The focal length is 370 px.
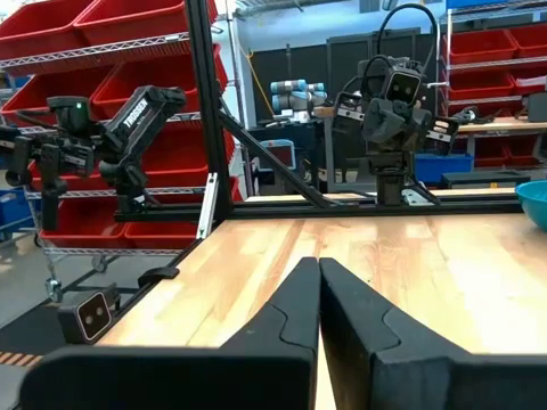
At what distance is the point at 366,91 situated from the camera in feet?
2.00

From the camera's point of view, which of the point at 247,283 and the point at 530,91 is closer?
the point at 247,283

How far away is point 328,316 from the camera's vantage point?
0.09 meters

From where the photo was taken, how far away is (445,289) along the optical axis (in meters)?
0.46

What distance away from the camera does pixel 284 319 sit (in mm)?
67

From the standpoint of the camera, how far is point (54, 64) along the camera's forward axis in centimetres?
182.4

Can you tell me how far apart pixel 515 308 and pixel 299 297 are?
1.427ft

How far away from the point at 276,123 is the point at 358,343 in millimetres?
2850

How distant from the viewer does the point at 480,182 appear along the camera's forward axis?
7.481ft

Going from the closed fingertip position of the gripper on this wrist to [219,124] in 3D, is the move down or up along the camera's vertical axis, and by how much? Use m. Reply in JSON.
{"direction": "up", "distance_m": 0.187}

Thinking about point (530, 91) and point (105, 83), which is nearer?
point (105, 83)

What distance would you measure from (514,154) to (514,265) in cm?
347.8

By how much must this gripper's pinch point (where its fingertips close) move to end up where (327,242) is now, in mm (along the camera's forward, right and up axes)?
(541, 82, -46)

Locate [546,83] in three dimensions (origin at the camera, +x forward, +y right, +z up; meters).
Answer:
(2.984, 2.262, 1.006)

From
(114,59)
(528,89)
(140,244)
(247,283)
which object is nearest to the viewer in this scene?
(247,283)

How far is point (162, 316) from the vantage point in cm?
46.7

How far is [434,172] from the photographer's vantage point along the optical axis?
8.945 ft

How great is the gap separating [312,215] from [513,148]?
3.38 metres

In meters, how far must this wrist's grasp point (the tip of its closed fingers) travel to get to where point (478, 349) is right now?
0.32

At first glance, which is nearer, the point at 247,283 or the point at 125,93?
the point at 247,283

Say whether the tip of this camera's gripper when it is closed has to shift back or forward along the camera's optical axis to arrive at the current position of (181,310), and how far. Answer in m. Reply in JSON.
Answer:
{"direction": "forward", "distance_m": 0.369}

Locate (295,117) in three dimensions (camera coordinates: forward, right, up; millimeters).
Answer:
(2808, 170, 659)

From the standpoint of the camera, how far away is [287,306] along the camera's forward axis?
7.2 centimetres

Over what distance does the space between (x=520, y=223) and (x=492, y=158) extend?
10.472ft

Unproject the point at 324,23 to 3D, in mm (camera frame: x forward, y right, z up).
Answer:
(4442, 613, 2188)

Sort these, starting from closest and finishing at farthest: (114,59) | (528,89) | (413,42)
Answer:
(114,59) < (528,89) < (413,42)

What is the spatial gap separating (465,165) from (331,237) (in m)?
2.52
